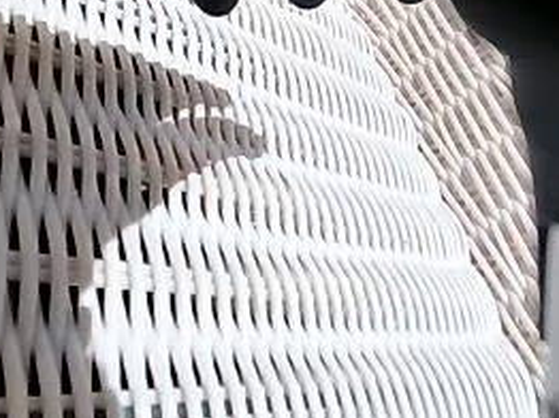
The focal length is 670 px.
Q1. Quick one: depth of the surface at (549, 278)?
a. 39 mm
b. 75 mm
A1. b

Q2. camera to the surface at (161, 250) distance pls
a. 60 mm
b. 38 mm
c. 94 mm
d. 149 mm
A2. d

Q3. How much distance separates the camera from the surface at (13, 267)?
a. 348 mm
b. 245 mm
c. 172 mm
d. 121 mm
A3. d

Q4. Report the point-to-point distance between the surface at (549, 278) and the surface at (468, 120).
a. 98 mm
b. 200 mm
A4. b

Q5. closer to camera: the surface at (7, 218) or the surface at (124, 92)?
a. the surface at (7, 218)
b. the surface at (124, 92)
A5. a

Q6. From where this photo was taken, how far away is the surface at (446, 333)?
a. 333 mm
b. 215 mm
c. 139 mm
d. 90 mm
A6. b

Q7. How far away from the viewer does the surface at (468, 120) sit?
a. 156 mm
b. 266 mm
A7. b

